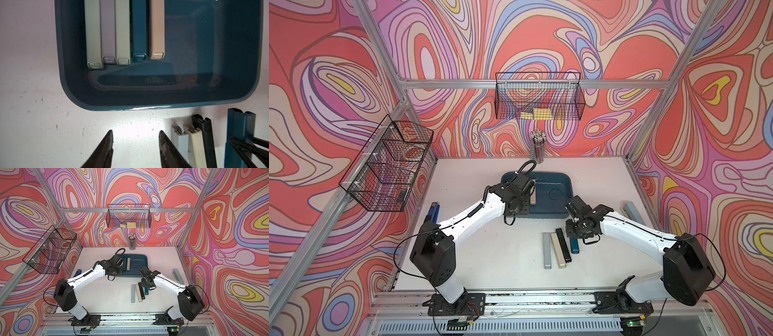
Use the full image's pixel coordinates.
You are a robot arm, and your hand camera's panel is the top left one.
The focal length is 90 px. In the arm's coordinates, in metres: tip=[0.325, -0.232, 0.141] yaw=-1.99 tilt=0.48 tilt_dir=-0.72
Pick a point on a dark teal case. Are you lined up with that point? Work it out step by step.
Dark teal case: at (238, 131)
Going straight down, the gripper lands at: (126, 105)
Gap right in the image ≈ 0.218 m
Gap up in the image ≈ -0.042 m
Image right, in the arm's axes = (cos(yaw), sin(yaw)) = (cos(-1.99), sin(-1.99)) = (-0.407, -0.913)
Image up, in the arm's axes = (-sin(yaw), cos(yaw)) = (0.913, -0.407)
Move = gap right * image right + gap up * image up = 0.218 * (-0.407, -0.913) + (-0.042) * (0.913, -0.407) = (-0.127, -0.182) m
New position = tip + move = (0.325, -0.232) + (-0.127, -0.182) = (0.198, -0.414) m
Distance to move = sqrt((-0.127)^2 + (-0.182)^2) = 0.222 m
Lined up (within 0.02 m)? 0.222 >= 0.02, so no
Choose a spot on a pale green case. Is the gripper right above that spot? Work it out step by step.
Pale green case: at (94, 36)
Going straight down, the gripper lands at: (126, 105)
Gap right in the image ≈ -0.062 m
Gap up in the image ≈ 0.132 m
Image right, in the arm's axes = (cos(yaw), sin(yaw)) = (cos(-1.99), sin(-1.99)) = (-0.407, -0.913)
Image up, in the arm's axes = (-sin(yaw), cos(yaw)) = (0.913, -0.407)
Move = gap right * image right + gap up * image up = -0.062 * (-0.407, -0.913) + 0.132 * (0.913, -0.407) = (0.146, 0.003) m
New position = tip + move = (0.325, -0.232) + (0.146, 0.003) = (0.471, -0.229) m
Distance to move = sqrt(0.146^2 + 0.003^2) = 0.146 m
Lined up (within 0.02 m)? 0.146 >= 0.02, so no
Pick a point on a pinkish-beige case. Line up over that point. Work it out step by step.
Pinkish-beige case: at (157, 29)
Going straight down, the gripper lands at: (126, 105)
Gap right in the image ≈ 0.060 m
Gap up in the image ≈ 0.150 m
Image right, in the arm's axes = (cos(yaw), sin(yaw)) = (cos(-1.99), sin(-1.99)) = (-0.407, -0.913)
Image up, in the arm's axes = (-sin(yaw), cos(yaw)) = (0.913, -0.407)
Move = gap right * image right + gap up * image up = 0.060 * (-0.407, -0.913) + 0.150 * (0.913, -0.407) = (0.113, -0.116) m
New position = tip + move = (0.325, -0.232) + (0.113, -0.116) = (0.438, -0.348) m
Distance to move = sqrt(0.113^2 + (-0.116)^2) = 0.162 m
Lined up before moving (within 0.02 m)? 0.162 >= 0.02, so no
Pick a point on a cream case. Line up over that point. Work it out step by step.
Cream case: at (195, 142)
Going straight down, the gripper lands at: (126, 105)
Gap right in the image ≈ 0.151 m
Gap up in the image ≈ -0.076 m
Image right, in the arm's axes = (cos(yaw), sin(yaw)) = (cos(-1.99), sin(-1.99)) = (-0.407, -0.913)
Image up, in the arm's axes = (-sin(yaw), cos(yaw)) = (0.913, -0.407)
Move = gap right * image right + gap up * image up = 0.151 * (-0.407, -0.913) + (-0.076) * (0.913, -0.407) = (-0.131, -0.107) m
New position = tip + move = (0.325, -0.232) + (-0.131, -0.107) = (0.194, -0.339) m
Distance to move = sqrt((-0.131)^2 + (-0.107)^2) = 0.169 m
Lined up before moving (within 0.02 m)? 0.169 >= 0.02, so no
